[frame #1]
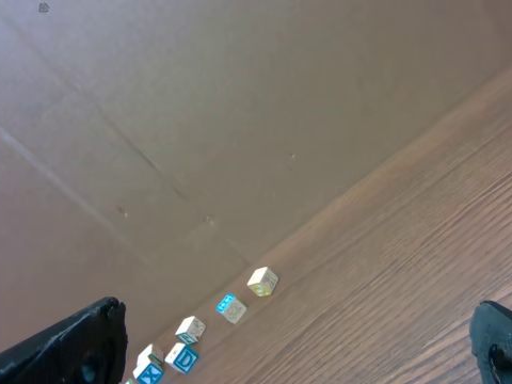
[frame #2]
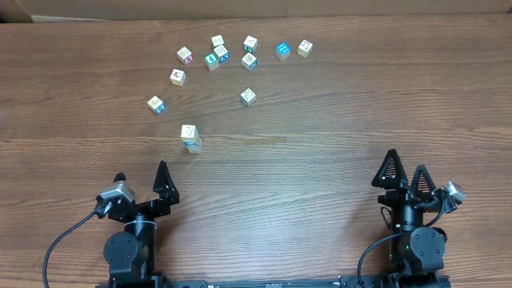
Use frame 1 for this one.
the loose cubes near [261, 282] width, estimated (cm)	4.2
